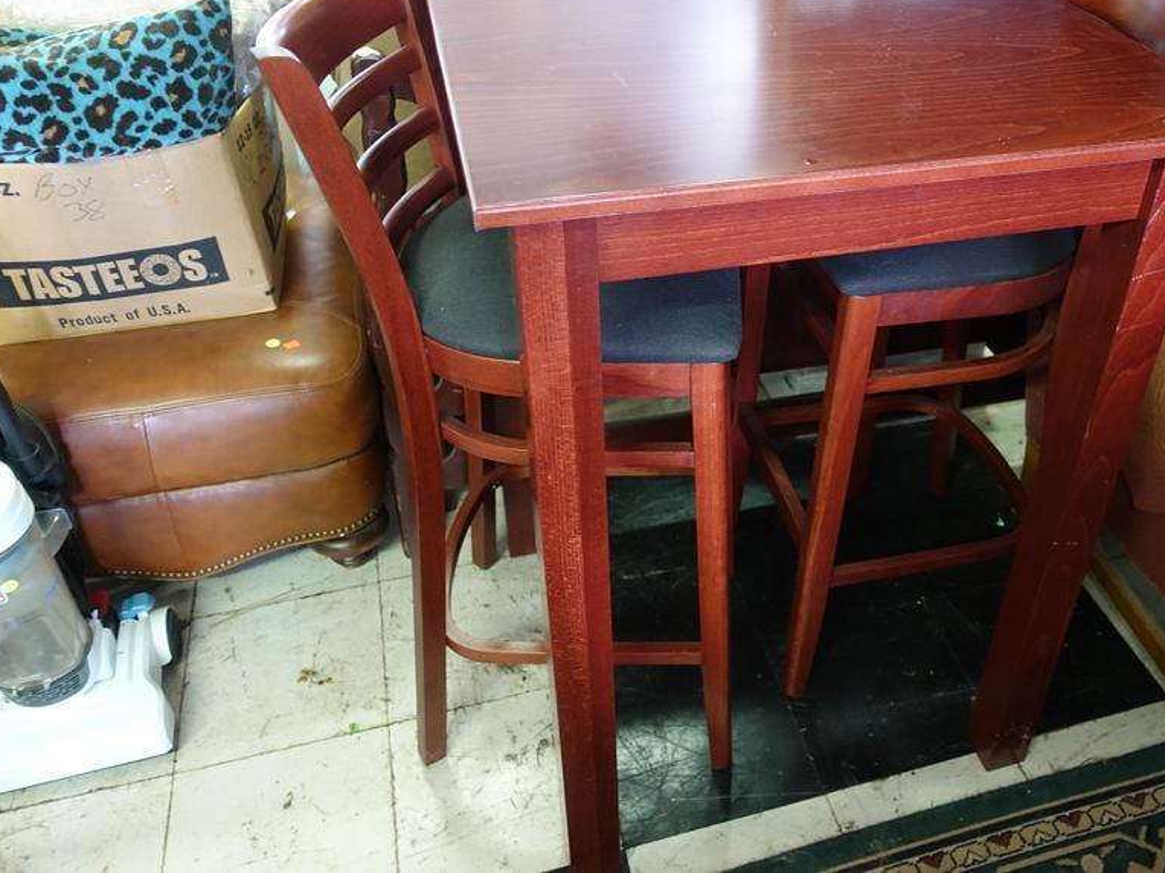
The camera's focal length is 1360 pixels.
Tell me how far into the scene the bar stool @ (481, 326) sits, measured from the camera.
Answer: 5.0 ft
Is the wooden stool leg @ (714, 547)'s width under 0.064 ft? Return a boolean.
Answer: false
